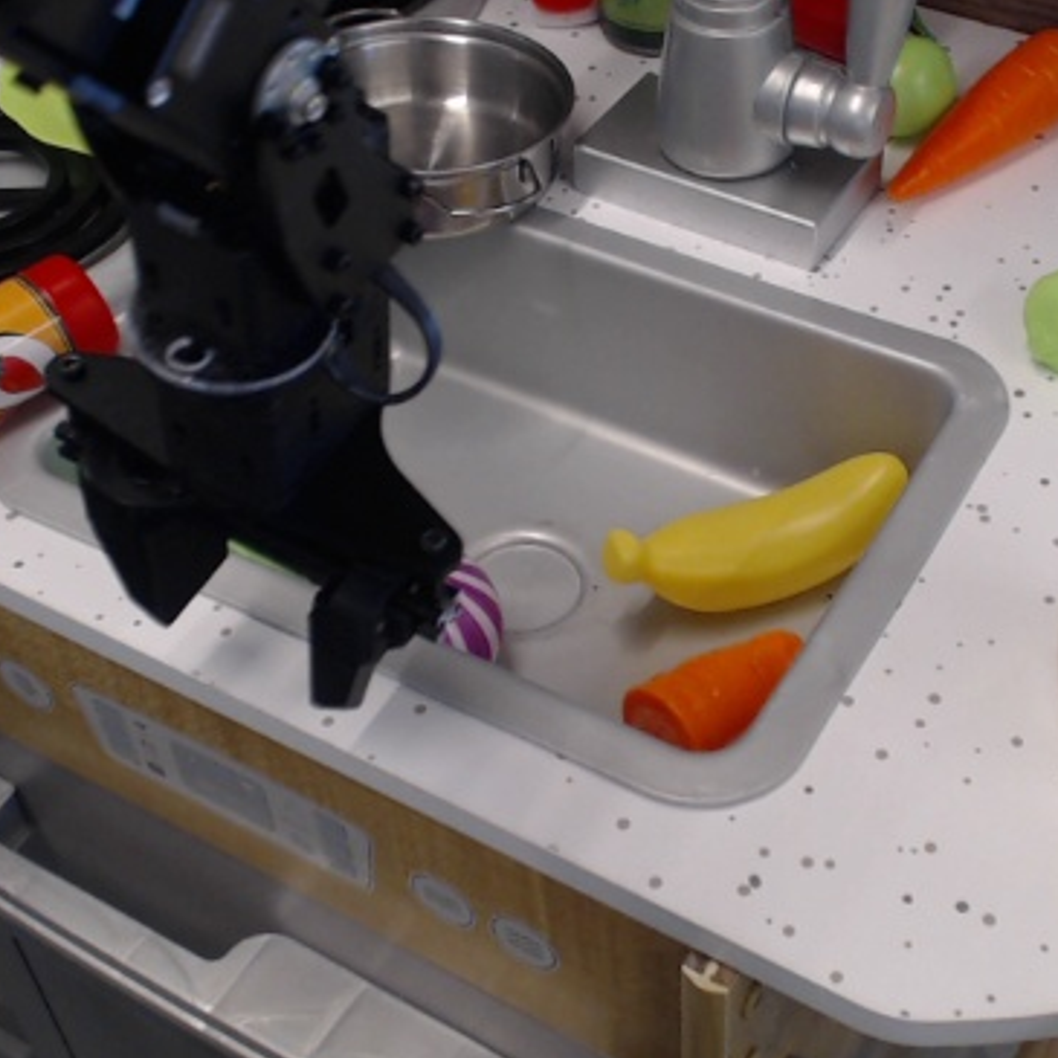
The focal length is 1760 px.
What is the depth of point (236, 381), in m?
0.33
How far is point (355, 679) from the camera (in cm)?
40.3
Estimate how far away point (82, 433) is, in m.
0.39
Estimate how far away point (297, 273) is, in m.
0.33
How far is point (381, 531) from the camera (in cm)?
37.3
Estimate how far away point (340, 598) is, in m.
0.38
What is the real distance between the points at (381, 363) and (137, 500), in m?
0.07
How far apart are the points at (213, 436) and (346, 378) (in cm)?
3.0
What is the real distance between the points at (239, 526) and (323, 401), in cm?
4.7
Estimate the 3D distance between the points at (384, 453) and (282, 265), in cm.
7.2
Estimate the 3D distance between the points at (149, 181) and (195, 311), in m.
0.03
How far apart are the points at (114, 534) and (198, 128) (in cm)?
12.3
